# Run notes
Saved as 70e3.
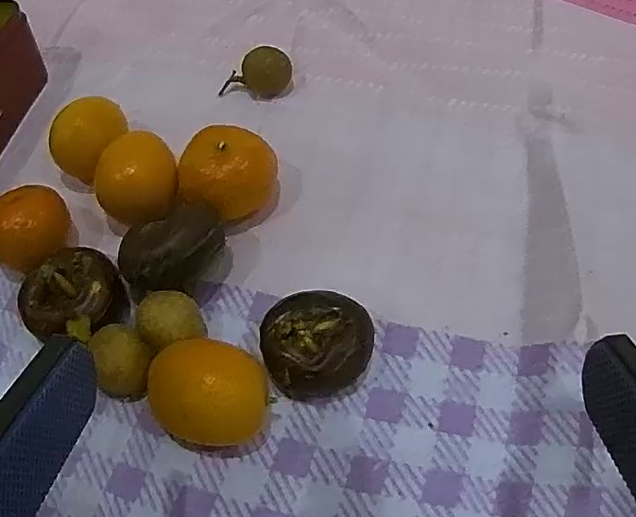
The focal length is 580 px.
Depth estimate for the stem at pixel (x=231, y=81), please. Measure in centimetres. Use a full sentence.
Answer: In this image, the depth of the stem at pixel (x=231, y=81) is roughly 28.6 cm.
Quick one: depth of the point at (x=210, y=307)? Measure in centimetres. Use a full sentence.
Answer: The picture puts the point at (x=210, y=307) at a depth of 22.4 cm.
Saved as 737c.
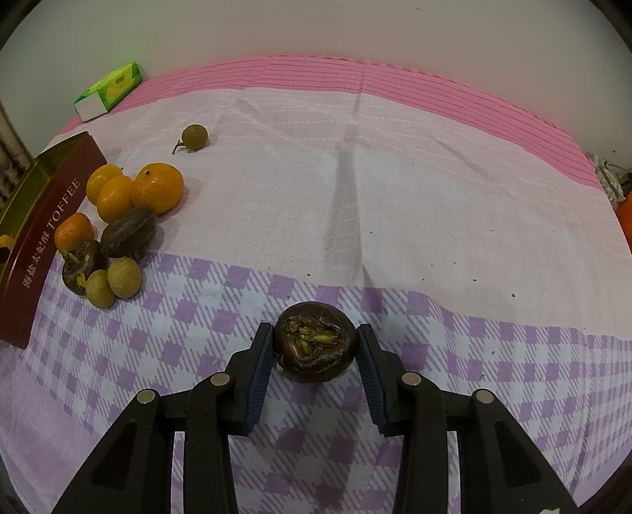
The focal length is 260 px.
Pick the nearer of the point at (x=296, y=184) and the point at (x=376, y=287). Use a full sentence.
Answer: Between the point at (x=376, y=287) and the point at (x=296, y=184), the nearer to the camera turns out to be the point at (x=376, y=287).
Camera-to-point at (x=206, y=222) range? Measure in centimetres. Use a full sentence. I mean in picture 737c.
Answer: The point at (x=206, y=222) lies at roughly 16.1 cm from the camera.
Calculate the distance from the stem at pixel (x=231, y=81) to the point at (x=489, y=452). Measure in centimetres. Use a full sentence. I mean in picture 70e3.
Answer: Going straight from the stem at pixel (x=231, y=81) to the point at (x=489, y=452) covers 21.3 cm.
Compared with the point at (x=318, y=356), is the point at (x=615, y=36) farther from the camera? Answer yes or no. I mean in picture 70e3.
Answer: yes
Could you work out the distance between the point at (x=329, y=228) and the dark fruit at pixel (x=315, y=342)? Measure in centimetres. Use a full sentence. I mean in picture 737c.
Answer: The actual distance between the point at (x=329, y=228) and the dark fruit at pixel (x=315, y=342) is close to 7.7 cm.
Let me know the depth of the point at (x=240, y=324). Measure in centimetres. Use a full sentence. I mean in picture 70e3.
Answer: The depth at the point at (x=240, y=324) is 22.0 cm.
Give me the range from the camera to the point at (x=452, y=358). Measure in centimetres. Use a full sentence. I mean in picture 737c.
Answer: The picture puts the point at (x=452, y=358) at a depth of 11.0 cm.
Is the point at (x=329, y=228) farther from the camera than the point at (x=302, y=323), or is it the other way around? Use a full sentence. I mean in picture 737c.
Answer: Checking the point at (x=329, y=228) against the point at (x=302, y=323), the farther from the camera turns out to be the point at (x=329, y=228).
